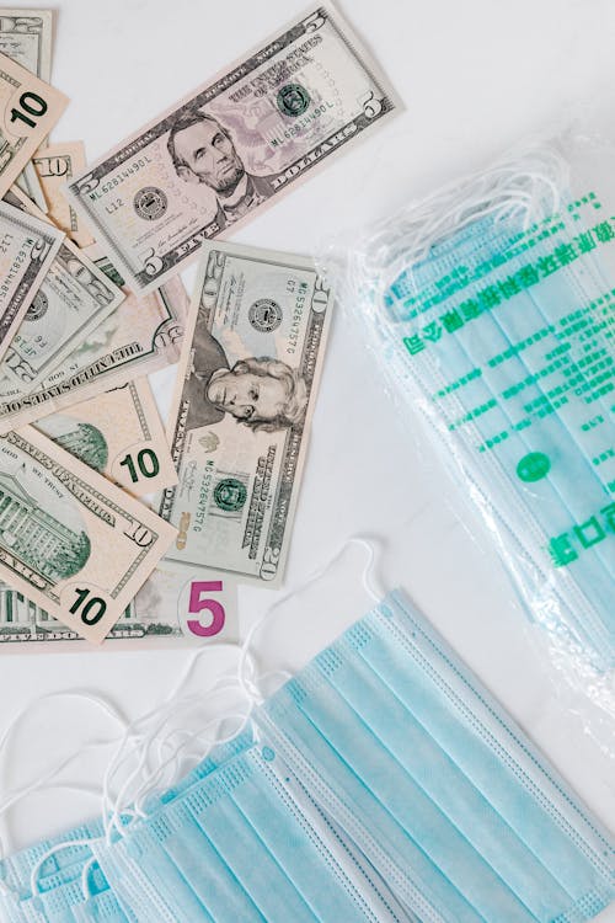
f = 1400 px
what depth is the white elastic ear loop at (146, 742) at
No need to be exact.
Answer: approx. 0.66 m
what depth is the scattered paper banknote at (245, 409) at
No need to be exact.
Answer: approx. 0.68 m
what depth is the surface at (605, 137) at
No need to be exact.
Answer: approx. 0.64 m
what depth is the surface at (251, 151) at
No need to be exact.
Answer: approx. 0.67 m
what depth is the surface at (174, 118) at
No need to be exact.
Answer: approx. 0.67 m
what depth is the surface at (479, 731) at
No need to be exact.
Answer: approx. 0.65 m
